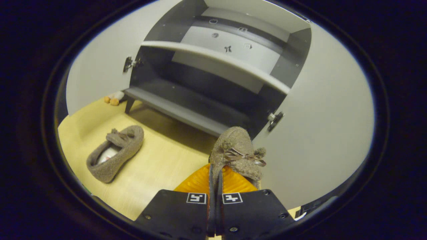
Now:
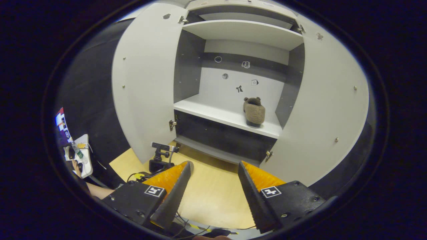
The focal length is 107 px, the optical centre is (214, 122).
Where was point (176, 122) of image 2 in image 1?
[137, 64]
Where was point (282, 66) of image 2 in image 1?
[280, 41]
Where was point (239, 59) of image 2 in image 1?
[236, 25]
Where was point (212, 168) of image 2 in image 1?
[174, 143]
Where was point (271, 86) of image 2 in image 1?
[265, 54]
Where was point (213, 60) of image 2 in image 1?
[207, 21]
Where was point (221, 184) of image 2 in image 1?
[188, 171]
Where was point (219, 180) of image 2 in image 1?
[185, 164]
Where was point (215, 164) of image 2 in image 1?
[178, 139]
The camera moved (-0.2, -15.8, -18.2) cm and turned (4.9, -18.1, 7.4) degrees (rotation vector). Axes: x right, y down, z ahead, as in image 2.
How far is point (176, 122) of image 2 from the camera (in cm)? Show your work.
Match in image 1: (137, 64)
Lens distortion: too large to triangulate
Estimated depth ≈ 51.4 cm
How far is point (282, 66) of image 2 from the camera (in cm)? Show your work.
Match in image 1: (280, 41)
Lens distortion: too large to triangulate
Estimated depth ≈ 41.2 cm
